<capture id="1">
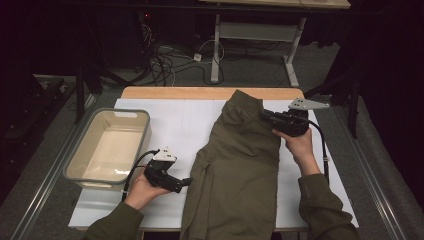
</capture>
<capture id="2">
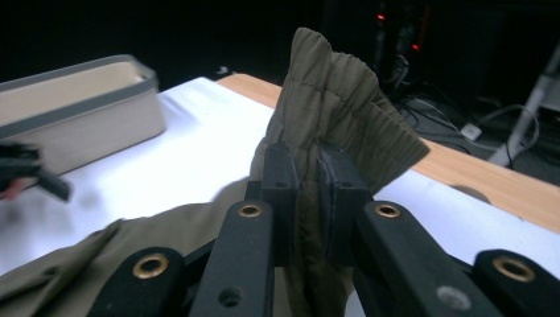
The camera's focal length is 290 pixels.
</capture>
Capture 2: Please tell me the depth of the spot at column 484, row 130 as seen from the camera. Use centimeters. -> 152.9
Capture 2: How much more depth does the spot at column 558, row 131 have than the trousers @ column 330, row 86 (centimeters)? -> 129.0
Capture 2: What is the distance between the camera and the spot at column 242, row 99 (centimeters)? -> 52.8
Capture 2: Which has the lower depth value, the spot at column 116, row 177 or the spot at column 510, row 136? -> spot at column 116, row 177
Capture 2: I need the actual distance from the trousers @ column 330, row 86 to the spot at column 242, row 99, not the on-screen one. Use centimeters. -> 42.3
